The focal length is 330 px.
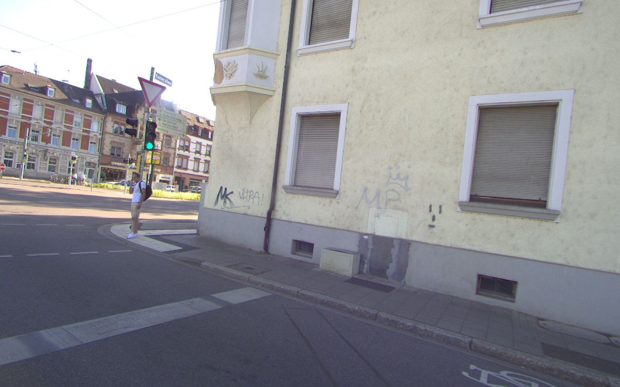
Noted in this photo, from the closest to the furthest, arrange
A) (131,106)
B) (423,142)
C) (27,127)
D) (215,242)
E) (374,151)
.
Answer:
(423,142)
(374,151)
(215,242)
(27,127)
(131,106)

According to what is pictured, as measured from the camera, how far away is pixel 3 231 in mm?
7564

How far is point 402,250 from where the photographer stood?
654 centimetres

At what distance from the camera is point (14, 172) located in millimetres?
44565

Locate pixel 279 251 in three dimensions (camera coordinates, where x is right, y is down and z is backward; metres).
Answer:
(-0.76, 1.38, -8.07)

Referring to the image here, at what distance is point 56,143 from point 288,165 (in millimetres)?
58551

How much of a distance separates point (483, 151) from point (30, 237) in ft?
31.7

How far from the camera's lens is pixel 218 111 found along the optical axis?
965 centimetres

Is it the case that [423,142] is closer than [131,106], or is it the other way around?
[423,142]

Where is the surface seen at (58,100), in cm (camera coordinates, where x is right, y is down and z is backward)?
(-3684, -1308, -4833)

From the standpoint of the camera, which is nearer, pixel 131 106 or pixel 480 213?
pixel 480 213

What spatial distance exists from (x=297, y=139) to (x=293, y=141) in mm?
138

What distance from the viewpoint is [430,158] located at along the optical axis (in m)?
6.47

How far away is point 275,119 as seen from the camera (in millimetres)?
8526

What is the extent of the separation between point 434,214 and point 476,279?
1.33 metres

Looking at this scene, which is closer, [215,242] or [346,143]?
[346,143]

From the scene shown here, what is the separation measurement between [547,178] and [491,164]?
2.89 feet

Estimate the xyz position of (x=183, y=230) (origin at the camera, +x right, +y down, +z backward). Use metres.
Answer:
(-4.18, 1.17, -10.79)

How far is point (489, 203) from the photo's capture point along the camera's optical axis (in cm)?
603

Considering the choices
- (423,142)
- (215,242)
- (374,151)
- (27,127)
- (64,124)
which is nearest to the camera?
(423,142)

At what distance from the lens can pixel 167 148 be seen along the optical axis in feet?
210

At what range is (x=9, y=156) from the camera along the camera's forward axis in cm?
4434

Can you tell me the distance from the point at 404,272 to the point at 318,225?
2194 millimetres
